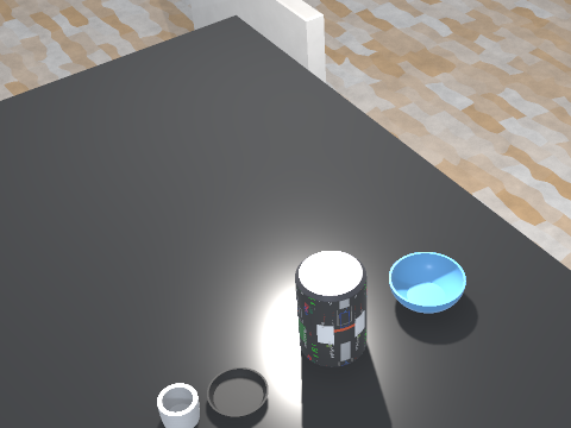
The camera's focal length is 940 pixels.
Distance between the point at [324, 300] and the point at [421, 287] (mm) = 190
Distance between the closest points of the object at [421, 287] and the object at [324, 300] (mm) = 46
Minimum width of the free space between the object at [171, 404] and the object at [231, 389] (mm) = 10
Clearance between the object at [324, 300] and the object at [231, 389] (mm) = 54
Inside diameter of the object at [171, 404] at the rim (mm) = 32
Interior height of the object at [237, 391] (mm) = 8
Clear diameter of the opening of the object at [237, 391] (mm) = 60
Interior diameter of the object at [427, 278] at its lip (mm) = 82
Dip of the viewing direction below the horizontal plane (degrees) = 41
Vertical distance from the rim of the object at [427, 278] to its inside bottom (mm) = 29
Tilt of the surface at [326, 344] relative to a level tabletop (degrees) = 90
